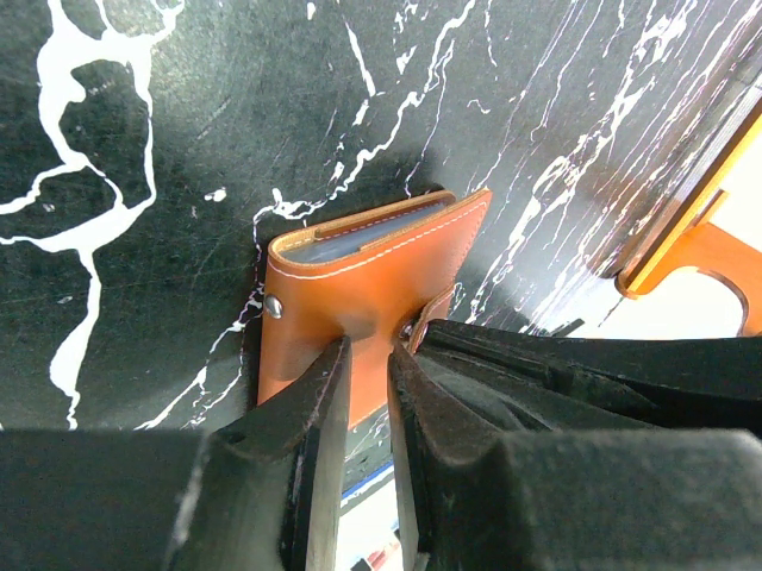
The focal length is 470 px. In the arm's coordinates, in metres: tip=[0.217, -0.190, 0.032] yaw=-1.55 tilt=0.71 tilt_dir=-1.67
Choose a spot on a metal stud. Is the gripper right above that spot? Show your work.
Metal stud: pixel (274, 306)
Going straight down, the gripper lands at: (361, 342)
Gap right in the image ≈ -0.020 m
Gap up in the image ≈ 0.031 m
Image right, in the arm's axes = (cos(yaw), sin(yaw)) = (cos(-1.55), sin(-1.55)) = (0.021, -1.000)
Image up, in the arm's axes = (-sin(yaw), cos(yaw)) = (1.000, 0.021)
Move = gap right * image right + gap up * image up = -0.020 * (0.021, -1.000) + 0.031 * (1.000, 0.021) = (0.031, 0.021) m
New position = tip + move = (0.217, -0.190) + (0.031, 0.021) = (0.248, -0.169) m
Distance to move = sqrt(0.031^2 + 0.021^2) = 0.037 m
Lined up (within 0.02 m)? 0.037 >= 0.02, so no
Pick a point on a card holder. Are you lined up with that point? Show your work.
Card holder: pixel (366, 276)
Going straight down, the gripper lands at: (361, 342)
Gap right in the image ≈ 0.003 m
Gap up in the image ≈ 0.034 m
Image right, in the arm's axes = (cos(yaw), sin(yaw)) = (cos(-1.55), sin(-1.55)) = (0.021, -1.000)
Image up, in the arm's axes = (-sin(yaw), cos(yaw)) = (1.000, 0.021)
Move = gap right * image right + gap up * image up = 0.003 * (0.021, -1.000) + 0.034 * (1.000, 0.021) = (0.034, -0.002) m
New position = tip + move = (0.217, -0.190) + (0.034, -0.002) = (0.251, -0.192) m
Distance to move = sqrt(0.034^2 + (-0.002)^2) = 0.034 m
Lined up (within 0.02 m)? 0.034 >= 0.02, so no
